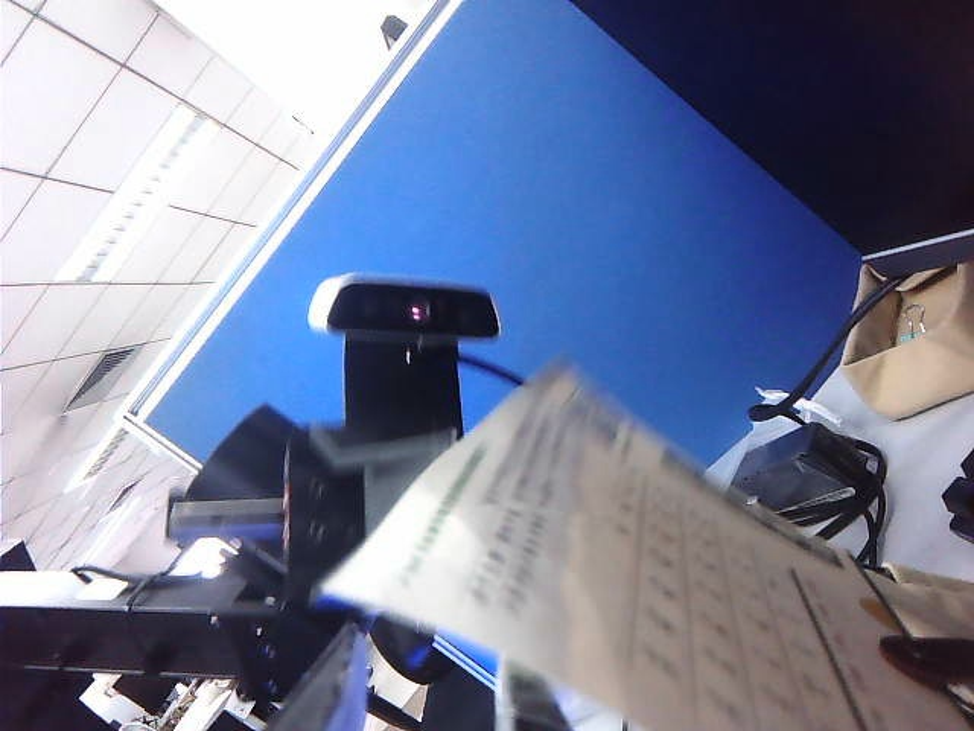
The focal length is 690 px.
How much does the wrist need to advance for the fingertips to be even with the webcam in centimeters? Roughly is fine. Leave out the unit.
18
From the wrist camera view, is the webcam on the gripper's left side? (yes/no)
Yes
